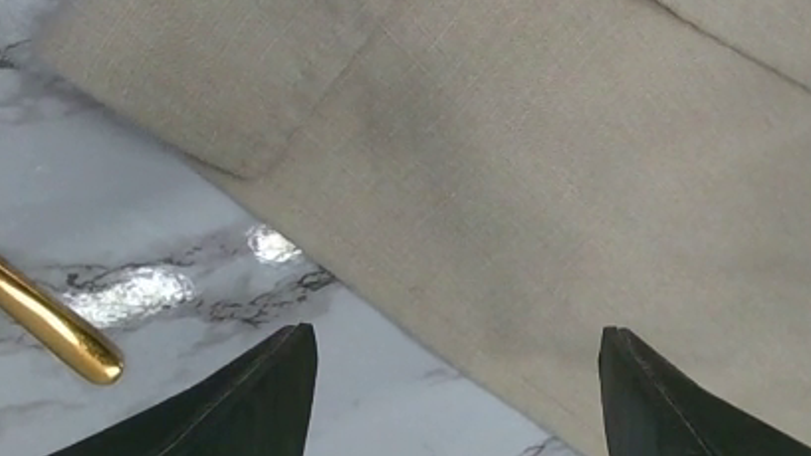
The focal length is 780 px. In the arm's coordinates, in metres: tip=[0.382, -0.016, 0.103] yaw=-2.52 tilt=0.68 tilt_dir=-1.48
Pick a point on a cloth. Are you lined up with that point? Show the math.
Cloth: pixel (724, 60)
Going straight down, the gripper lands at: (357, 231)
Offset right in the picture ≈ 0.123 m
Offset up in the picture ≈ 0.045 m
Picture right, in the arm's axes = (cos(yaw), sin(yaw)) = (cos(-2.52), sin(-2.52)) = (-0.813, -0.582)
Picture up, in the arm's axes = (-sin(yaw), cos(yaw)) = (0.582, -0.813)
Move = offset right * picture right + offset up * picture up = 0.123 * (-0.813, -0.582) + 0.045 * (0.582, -0.813) = (-0.074, -0.108) m
Goal = tip + move = (0.382, -0.016) + (-0.074, -0.108) = (0.308, -0.124) m
Distance to move = sqrt((-0.074)^2 + (-0.108)^2) = 0.131 m
Lined up (within 0.02 m)? 0.131 >= 0.02, so no
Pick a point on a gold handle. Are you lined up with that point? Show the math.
Gold handle: pixel (58, 328)
Going straight down, the gripper lands at: (357, 231)
Offset right in the picture ≈ -0.080 m
Offset up in the picture ≈ -0.018 m
Picture right, in the arm's axes = (cos(yaw), sin(yaw)) = (cos(-2.52), sin(-2.52)) = (-0.813, -0.582)
Picture up, in the arm's axes = (-sin(yaw), cos(yaw)) = (0.582, -0.813)
Move = offset right * picture right + offset up * picture up = -0.080 * (-0.813, -0.582) + (-0.018) * (0.582, -0.813) = (0.055, 0.061) m
Goal = tip + move = (0.382, -0.016) + (0.055, 0.061) = (0.437, 0.045) m
Distance to move = sqrt(0.055^2 + 0.061^2) = 0.082 m
Lined up (within 0.02 m)? 0.082 >= 0.02, so no
